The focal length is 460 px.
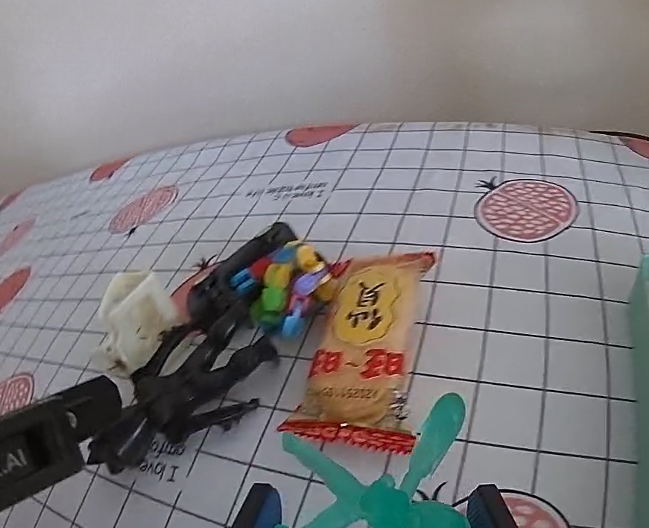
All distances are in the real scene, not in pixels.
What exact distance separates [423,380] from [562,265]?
10.5 cm

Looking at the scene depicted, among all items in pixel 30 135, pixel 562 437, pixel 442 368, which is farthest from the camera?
pixel 30 135

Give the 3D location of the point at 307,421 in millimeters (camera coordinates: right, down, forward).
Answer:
(-7, 63, 177)

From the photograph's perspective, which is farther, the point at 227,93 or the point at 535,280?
the point at 227,93

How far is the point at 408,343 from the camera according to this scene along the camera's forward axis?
0.18 meters

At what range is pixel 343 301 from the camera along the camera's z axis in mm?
205

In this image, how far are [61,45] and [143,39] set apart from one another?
16.3cm

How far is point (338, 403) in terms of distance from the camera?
0.17 metres

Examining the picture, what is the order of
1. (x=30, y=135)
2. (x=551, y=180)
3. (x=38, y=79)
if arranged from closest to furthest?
(x=551, y=180)
(x=38, y=79)
(x=30, y=135)

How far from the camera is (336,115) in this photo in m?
0.49

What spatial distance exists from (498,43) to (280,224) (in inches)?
11.22

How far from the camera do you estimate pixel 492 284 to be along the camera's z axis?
0.741 ft

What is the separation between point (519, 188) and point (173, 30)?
1.418 feet

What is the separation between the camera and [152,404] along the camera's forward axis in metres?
0.19

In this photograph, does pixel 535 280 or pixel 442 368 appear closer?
pixel 442 368

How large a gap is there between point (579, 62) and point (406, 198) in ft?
0.77

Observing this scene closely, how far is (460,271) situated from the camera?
23.9 cm

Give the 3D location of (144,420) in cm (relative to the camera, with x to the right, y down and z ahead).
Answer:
(-8.3, 6.7, 18.8)

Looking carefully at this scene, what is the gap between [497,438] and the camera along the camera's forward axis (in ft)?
0.54

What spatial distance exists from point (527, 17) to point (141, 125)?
489 millimetres

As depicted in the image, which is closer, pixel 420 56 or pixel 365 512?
pixel 365 512

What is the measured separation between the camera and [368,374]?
6.84 inches

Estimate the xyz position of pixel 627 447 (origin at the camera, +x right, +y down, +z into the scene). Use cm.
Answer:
(12.0, 6.7, 14.2)
